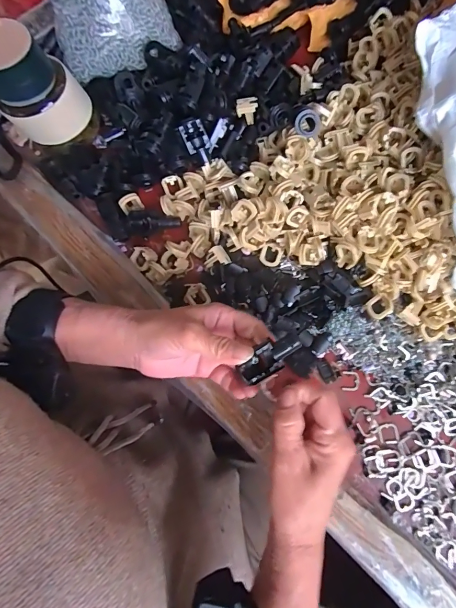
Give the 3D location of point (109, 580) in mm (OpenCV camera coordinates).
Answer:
(-54, 139, 200)

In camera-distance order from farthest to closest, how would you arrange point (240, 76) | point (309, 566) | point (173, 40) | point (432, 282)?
point (173, 40)
point (240, 76)
point (432, 282)
point (309, 566)

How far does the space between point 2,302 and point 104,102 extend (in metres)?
0.272

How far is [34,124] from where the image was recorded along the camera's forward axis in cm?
39.5

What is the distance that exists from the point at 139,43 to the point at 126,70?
36 millimetres

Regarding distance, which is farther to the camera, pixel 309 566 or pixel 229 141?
pixel 229 141

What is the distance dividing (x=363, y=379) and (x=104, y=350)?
0.242 m

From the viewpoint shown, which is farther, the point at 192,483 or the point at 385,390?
the point at 192,483

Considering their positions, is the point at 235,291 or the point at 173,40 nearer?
the point at 235,291

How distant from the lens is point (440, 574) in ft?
0.946

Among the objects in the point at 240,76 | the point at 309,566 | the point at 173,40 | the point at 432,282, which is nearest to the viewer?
the point at 309,566

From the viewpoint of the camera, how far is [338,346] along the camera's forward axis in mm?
349

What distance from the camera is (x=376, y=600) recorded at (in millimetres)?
460

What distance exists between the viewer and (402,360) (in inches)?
13.02

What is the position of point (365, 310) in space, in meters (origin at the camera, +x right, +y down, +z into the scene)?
(0.145, 0.005, 0.333)

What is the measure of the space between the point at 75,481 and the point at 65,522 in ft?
0.080

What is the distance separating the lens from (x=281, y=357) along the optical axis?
0.895 ft

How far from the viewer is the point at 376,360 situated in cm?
33.9

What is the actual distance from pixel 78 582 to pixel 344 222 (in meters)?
0.314

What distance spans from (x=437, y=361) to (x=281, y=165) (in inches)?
10.04

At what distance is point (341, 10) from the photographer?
0.416m

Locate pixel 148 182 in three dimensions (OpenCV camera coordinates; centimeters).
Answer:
(-7.8, -13.8, 41.0)

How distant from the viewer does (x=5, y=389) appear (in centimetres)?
25.5
